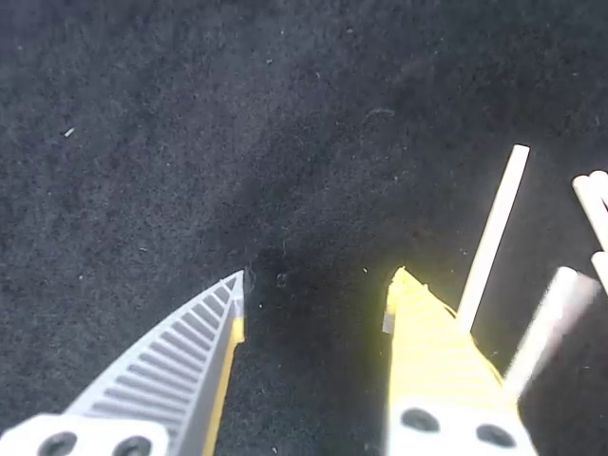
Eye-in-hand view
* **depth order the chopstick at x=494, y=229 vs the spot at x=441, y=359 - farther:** the chopstick at x=494, y=229
